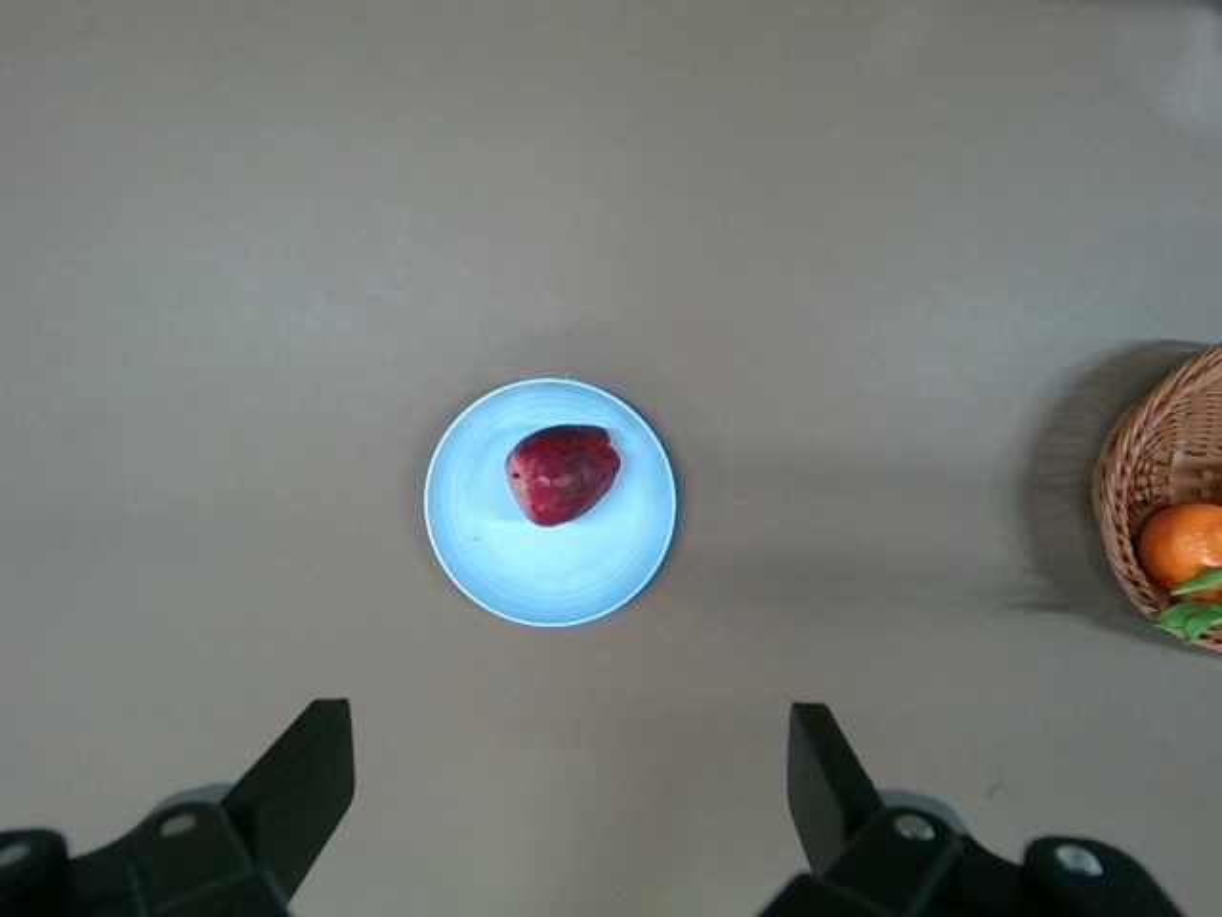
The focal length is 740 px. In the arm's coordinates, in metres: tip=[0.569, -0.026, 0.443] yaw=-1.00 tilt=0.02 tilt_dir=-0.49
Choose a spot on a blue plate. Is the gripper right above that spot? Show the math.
Blue plate: pixel (566, 574)
Going straight down, the gripper lands at: (594, 506)
Offset right in the picture ~ -0.026 m
Offset up in the picture ~ -0.058 m
Picture right, in the arm's axes = (cos(yaw), sin(yaw)) = (cos(-1.00), sin(-1.00)) = (0.540, -0.841)
Picture up, in the arm's axes = (-sin(yaw), cos(yaw)) = (0.841, 0.540)
Move = offset right * picture right + offset up * picture up = -0.026 * (0.540, -0.841) + (-0.058) * (0.841, 0.540) = (-0.063, -0.009) m
Goal = tip + move = (0.569, -0.026) + (-0.063, -0.009) = (0.506, -0.035) m
Distance to move = sqrt((-0.063)**2 + (-0.009)**2) = 0.064 m
Lined up (within 0.02 m)? 0.064 >= 0.02, so no
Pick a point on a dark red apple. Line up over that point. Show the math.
Dark red apple: pixel (562, 469)
Going straight down, the gripper lands at: (594, 506)
Offset right in the picture ~ -0.021 m
Offset up in the picture ~ 0.034 m
Picture right, in the arm's axes = (cos(yaw), sin(yaw)) = (cos(-1.00), sin(-1.00)) = (0.540, -0.841)
Picture up, in the arm's axes = (-sin(yaw), cos(yaw)) = (0.841, 0.540)
Move = offset right * picture right + offset up * picture up = -0.021 * (0.540, -0.841) + 0.034 * (0.841, 0.540) = (0.017, 0.036) m
Goal = tip + move = (0.569, -0.026) + (0.017, 0.036) = (0.586, 0.010) m
Distance to move = sqrt(0.017**2 + 0.036**2) = 0.040 m
Lined up before moving (within 0.02 m)? 0.040 >= 0.02, so no
